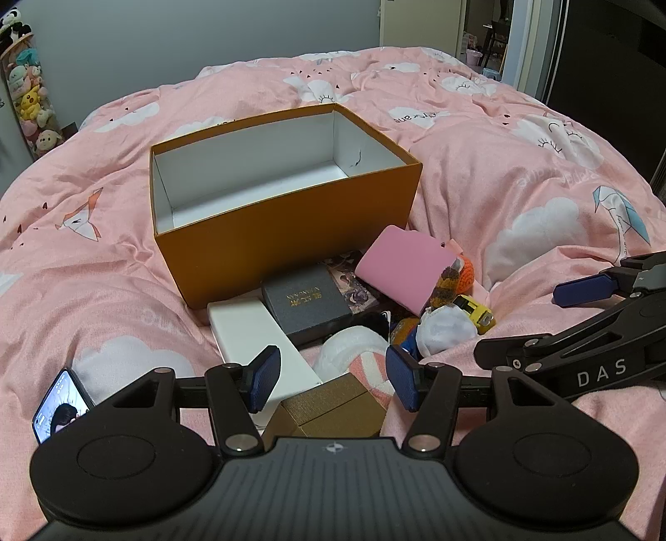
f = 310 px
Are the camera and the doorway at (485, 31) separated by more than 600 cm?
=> No.
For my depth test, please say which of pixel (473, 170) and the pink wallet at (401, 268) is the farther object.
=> pixel (473, 170)
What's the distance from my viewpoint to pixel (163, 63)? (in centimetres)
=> 133.5
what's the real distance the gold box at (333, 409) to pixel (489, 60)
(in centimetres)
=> 465.5
